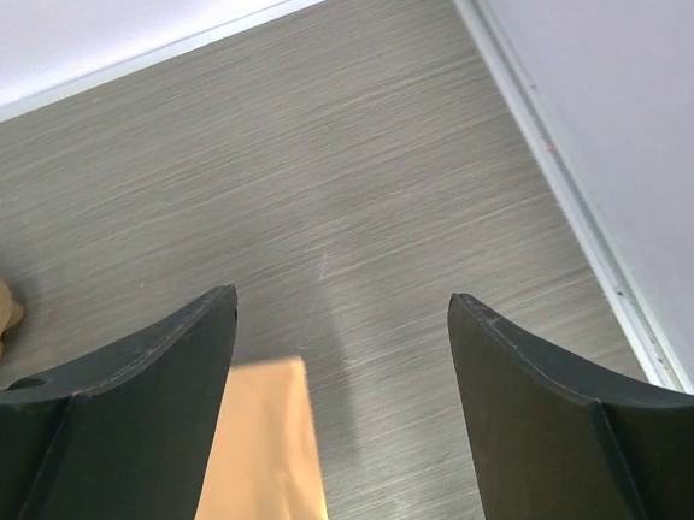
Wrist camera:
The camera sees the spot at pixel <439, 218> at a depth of forty-seven centimetres.
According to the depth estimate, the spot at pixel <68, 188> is fifty-four centimetres from the camera.
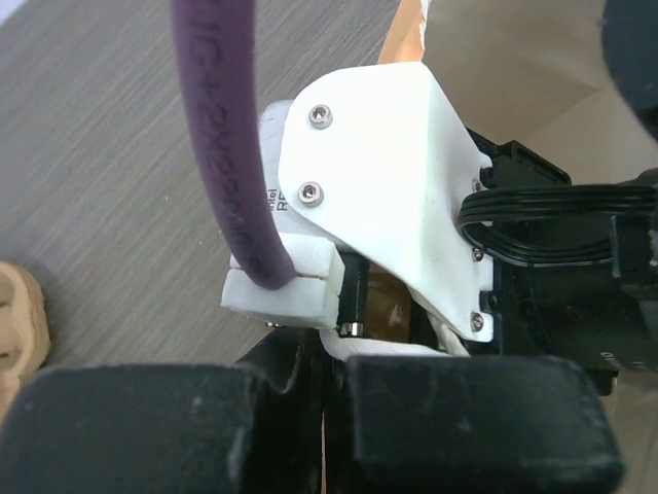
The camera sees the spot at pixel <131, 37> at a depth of forty-three centimetres.
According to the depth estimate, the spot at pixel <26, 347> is thirty-one centimetres from the camera.
